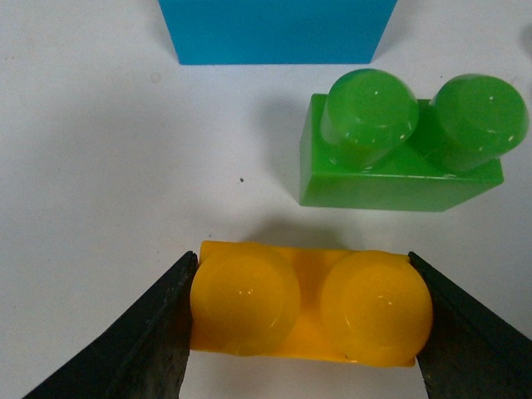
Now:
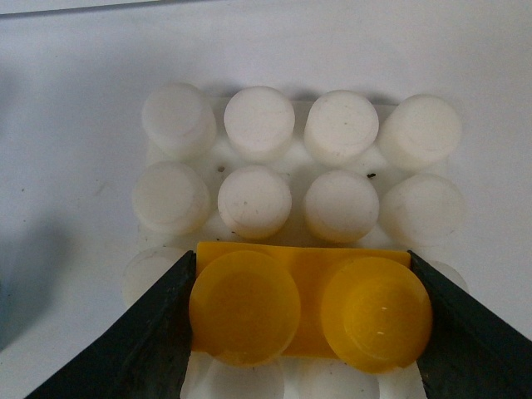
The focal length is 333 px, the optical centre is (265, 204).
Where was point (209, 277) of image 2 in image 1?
moved
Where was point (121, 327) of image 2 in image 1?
on the gripper
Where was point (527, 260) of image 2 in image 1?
out of view
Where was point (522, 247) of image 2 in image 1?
out of view
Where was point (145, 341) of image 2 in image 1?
on the gripper
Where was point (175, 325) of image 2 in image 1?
on the gripper
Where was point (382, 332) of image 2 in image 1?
moved
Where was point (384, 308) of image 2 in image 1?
moved
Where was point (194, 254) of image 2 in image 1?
on the gripper
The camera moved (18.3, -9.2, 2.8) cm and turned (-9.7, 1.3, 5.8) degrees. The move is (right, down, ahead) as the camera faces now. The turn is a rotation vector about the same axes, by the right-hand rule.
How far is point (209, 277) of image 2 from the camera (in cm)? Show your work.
Match in image 1: it moved, so can't triangulate
Depth ≈ 7.7 cm
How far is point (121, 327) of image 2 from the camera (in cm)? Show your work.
Match in image 1: it moves with the camera, so can't triangulate
Depth ≈ 6.9 cm
